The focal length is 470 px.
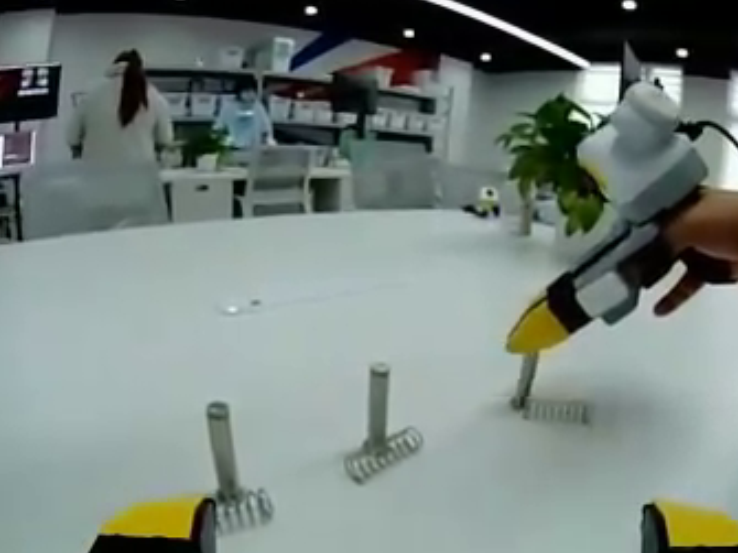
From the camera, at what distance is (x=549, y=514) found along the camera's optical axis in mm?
216

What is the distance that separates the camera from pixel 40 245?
2.614 feet

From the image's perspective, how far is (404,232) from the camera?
3.438 ft

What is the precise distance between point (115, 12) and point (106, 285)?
5480 millimetres

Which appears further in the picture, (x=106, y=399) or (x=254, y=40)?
(x=254, y=40)

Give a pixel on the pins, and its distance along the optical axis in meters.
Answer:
(221, 446), 0.212 meters

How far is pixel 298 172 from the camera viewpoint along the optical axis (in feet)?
10.482

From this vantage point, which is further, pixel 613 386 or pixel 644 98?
pixel 613 386

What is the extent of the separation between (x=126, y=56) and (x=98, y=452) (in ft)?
7.904

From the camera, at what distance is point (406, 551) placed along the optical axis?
196 millimetres

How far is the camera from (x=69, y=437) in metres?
0.255

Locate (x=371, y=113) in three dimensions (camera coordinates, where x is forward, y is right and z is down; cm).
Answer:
(424.8, -1.1, -154.4)

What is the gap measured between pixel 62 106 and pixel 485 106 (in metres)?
5.839

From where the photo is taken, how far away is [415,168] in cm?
257.9

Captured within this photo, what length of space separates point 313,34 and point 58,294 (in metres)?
6.059

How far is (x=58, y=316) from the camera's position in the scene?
451mm

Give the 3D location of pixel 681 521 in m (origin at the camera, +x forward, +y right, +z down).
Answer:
(0.078, 0.069, 0.056)
